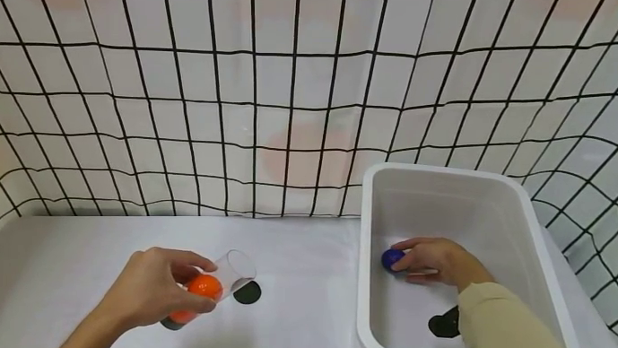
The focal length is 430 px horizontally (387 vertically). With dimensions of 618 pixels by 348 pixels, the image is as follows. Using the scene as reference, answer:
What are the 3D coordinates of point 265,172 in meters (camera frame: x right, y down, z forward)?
(-0.073, -0.002, 0.710)

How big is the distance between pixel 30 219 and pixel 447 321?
2.415 ft

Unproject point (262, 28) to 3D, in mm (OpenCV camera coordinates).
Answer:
(-57, -197, 530)

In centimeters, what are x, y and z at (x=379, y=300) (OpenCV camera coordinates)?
(10.7, 21.9, 68.8)

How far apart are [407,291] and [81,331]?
50.6 centimetres

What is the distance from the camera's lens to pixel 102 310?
1.245 feet

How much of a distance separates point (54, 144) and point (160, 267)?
1.280 ft

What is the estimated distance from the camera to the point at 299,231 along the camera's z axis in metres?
0.783

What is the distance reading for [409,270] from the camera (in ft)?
2.392

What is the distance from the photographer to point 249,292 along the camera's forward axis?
0.675 m

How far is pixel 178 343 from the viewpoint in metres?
0.618

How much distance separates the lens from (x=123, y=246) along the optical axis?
28.99 inches

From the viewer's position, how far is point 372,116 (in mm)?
632

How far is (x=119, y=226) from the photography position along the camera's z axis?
0.783m

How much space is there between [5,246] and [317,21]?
0.674m

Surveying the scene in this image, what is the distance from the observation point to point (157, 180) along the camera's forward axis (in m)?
0.737
